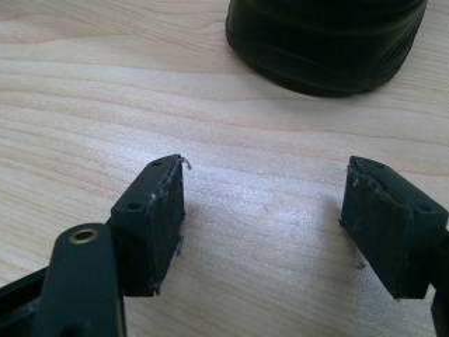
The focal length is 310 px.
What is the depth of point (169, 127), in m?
0.126
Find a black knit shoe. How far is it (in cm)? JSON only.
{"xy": [330, 45], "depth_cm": 11.6}
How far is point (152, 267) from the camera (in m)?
0.067
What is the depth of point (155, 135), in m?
0.124
